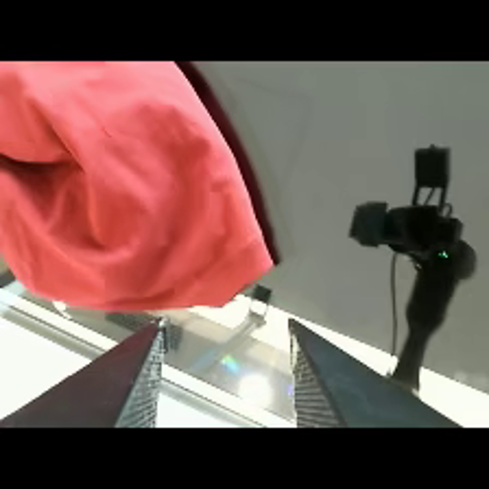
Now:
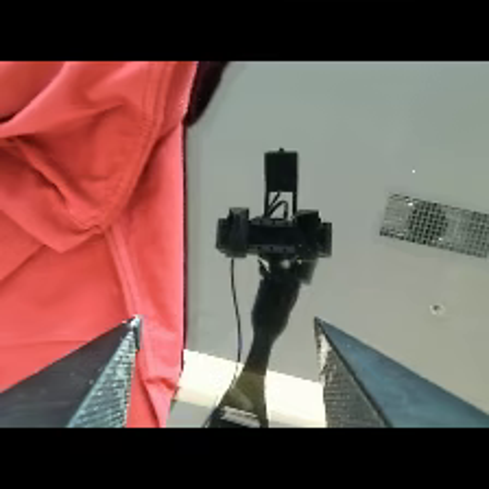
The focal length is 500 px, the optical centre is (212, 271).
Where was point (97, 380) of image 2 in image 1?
on the gripper
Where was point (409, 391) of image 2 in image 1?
on the gripper
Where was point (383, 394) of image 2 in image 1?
on the gripper
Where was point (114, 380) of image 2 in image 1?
on the gripper
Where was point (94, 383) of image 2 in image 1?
on the gripper
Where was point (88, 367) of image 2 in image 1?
on the gripper
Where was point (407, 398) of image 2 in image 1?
on the gripper
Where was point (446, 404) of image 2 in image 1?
on the gripper
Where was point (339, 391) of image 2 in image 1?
on the gripper
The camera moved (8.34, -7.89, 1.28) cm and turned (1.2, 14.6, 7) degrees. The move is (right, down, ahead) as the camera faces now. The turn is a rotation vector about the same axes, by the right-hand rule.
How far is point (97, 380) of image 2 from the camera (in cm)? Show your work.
In image 1: it moves with the camera, so can't triangulate
Depth by eye ≈ 13.0 cm
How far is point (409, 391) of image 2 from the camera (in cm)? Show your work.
In image 1: it moves with the camera, so can't triangulate
Depth by eye ≈ 11.5 cm
